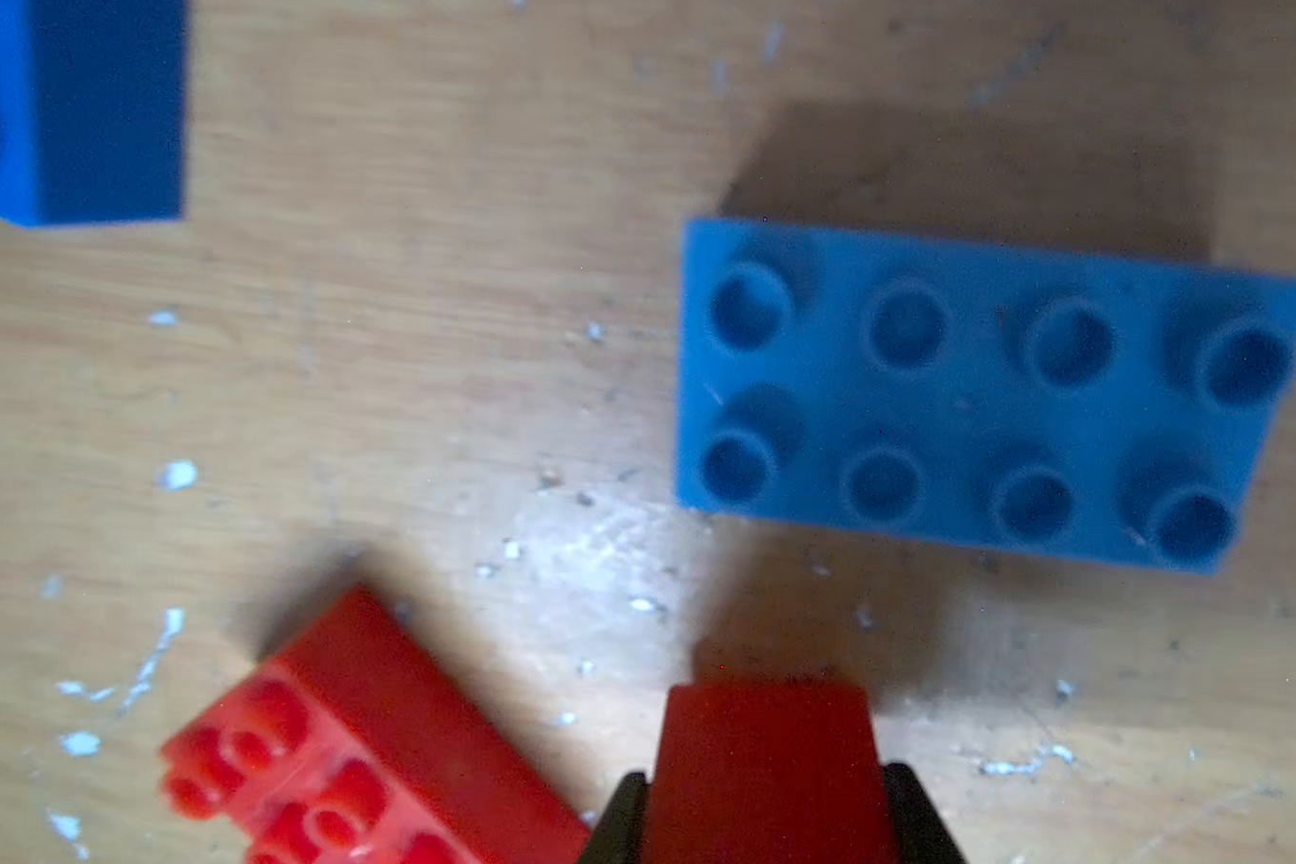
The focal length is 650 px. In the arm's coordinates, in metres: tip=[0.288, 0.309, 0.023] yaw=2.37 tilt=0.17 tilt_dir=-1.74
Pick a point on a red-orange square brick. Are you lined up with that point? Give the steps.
Red-orange square brick: pixel (765, 823)
Spot straight below the gripper: (757, 724)
Error right in the picture ≈ 0.003 m
Error up in the picture ≈ 0.010 m, ignoring height (the point only appears below the landing spot because of the viewpoint)
Picture right, in the arm's axes = (cos(yaw), sin(yaw)) = (cos(2.37), sin(2.37)) = (-0.717, 0.697)
Picture up, in the arm's axes = (-sin(yaw), cos(yaw)) = (-0.697, -0.717)
Move = error right × picture right + error up × picture up = 0.003 × (-0.717, 0.697) + 0.010 × (-0.697, -0.717) = (-0.009, -0.005) m
Goal = tip + move = (0.288, 0.309) + (-0.009, -0.005) = (0.279, 0.304) m
Length of the move = √((-0.009)² + (-0.005)²) = 0.010 m
Lined up (within 0.02 m)? 0.010 < 0.02, so yes
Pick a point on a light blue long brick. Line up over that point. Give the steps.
Light blue long brick: pixel (990, 396)
Spot straight below the gripper: (757, 724)
Error right in the picture ≈ 0.027 m
Error up in the picture ≈ 0.060 m
Picture right, in the arm's axes = (cos(yaw), sin(yaw)) = (cos(2.37), sin(2.37)) = (-0.717, 0.697)
Picture up, in the arm's axes = (-sin(yaw), cos(yaw)) = (-0.697, -0.717)
Move = error right × picture right + error up × picture up = 0.027 × (-0.717, 0.697) + 0.060 × (-0.697, -0.717) = (-0.061, -0.024) m
Goal = tip + move = (0.288, 0.309) + (-0.061, -0.024) = (0.227, 0.285) m
Length of the move = √((-0.061)² + (-0.024)²) = 0.066 m
Already lined up (within 0.02 m)? 0.066 ≥ 0.02, so no
